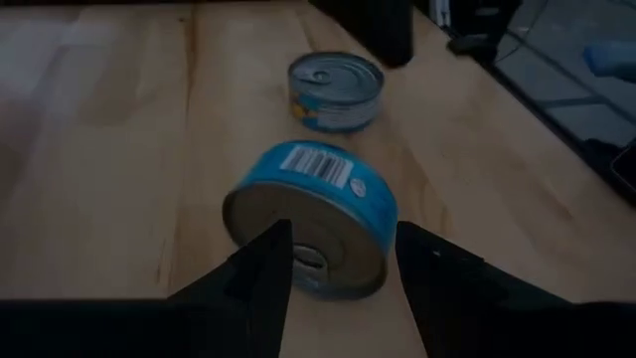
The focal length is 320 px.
> How far does the point at (485, 265) lie from the point of view of this shot?
7.5 cm.
> What's the distance from my viewpoint to the point at (217, 252)?
20.1 cm.
> Check: the point at (213, 189) nearer than 50 cm to camera? Reply YES or NO.
YES.
